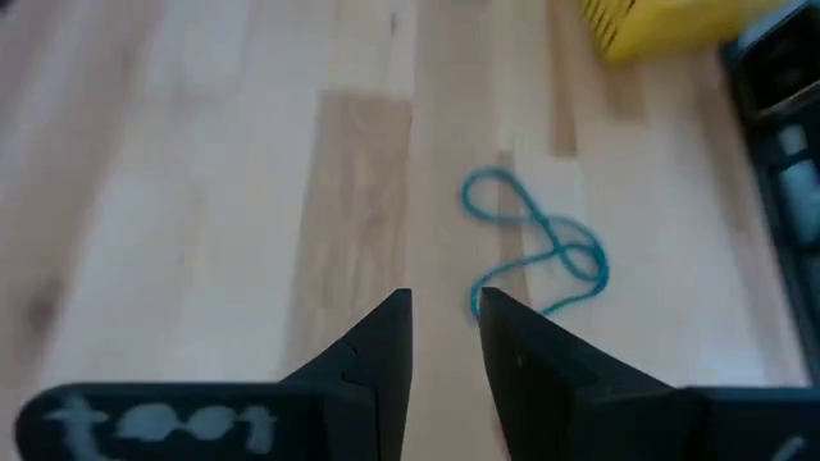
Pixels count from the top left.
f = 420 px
(1) what's the forward distance to the yellow bin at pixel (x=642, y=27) from the fingertips along the approach axis
Solution: 0.139 meters
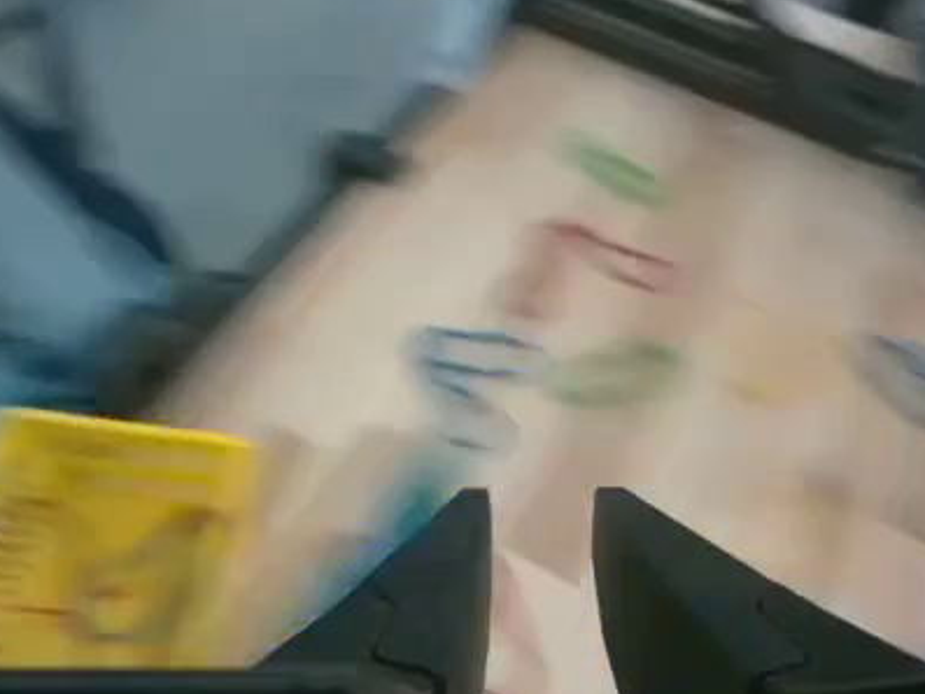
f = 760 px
(2) what's the forward distance to the yellow bin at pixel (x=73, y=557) from the fingertips along the approach axis
Solution: 0.198 meters
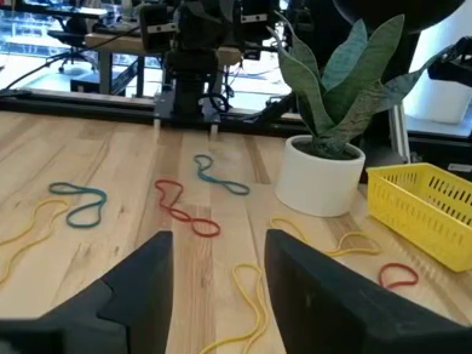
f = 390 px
(3) what's the forward distance to the white pot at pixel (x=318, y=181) from the fingertips along the approach axis
Solution: 0.339 meters
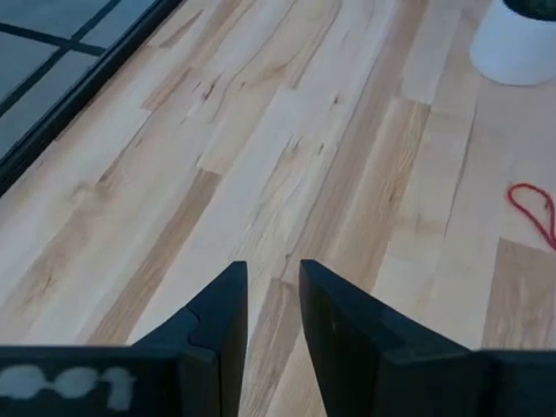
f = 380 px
(4) what's the forward distance to the white pot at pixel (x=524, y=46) from the fingertips along the approach axis
Solution: 0.332 meters
